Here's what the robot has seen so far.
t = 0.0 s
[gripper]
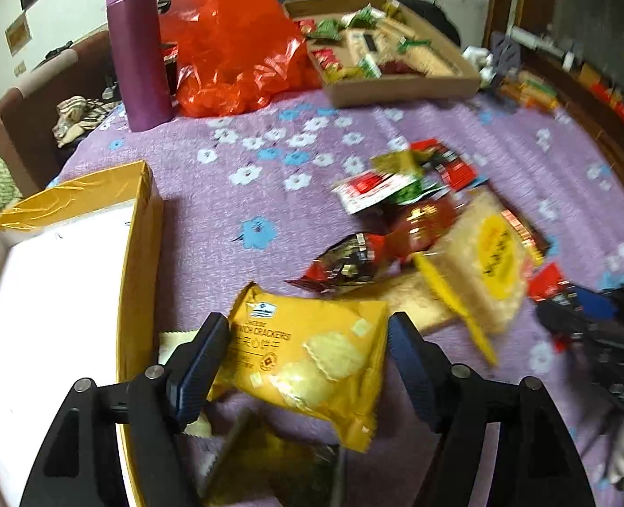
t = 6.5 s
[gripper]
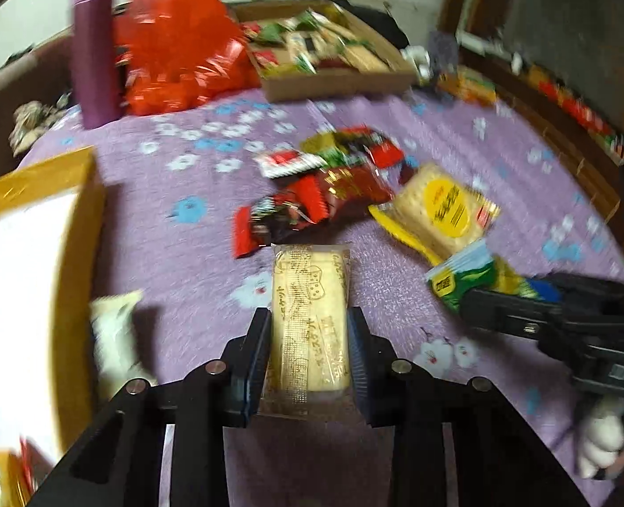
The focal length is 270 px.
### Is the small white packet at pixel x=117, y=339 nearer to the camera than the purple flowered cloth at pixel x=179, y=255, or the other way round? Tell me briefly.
the small white packet

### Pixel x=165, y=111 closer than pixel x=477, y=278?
No.

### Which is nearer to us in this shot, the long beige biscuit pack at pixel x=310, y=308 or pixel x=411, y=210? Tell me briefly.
It's the long beige biscuit pack at pixel x=310, y=308.

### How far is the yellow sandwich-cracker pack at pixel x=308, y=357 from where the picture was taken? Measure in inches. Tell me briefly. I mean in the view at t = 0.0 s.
Estimated at 4.0 inches.

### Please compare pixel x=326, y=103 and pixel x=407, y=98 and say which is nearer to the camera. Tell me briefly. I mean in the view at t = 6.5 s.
Pixel x=326, y=103 is closer to the camera.

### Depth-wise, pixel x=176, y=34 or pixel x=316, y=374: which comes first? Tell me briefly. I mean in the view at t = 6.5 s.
Pixel x=316, y=374 is closer to the camera.

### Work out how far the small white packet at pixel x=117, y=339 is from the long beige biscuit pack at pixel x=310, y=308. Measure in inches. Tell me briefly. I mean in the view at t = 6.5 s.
They're about 3.7 inches apart.

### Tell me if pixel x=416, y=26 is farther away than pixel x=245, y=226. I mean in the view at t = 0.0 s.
Yes.

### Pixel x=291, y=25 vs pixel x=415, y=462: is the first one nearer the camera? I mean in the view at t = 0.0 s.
No.

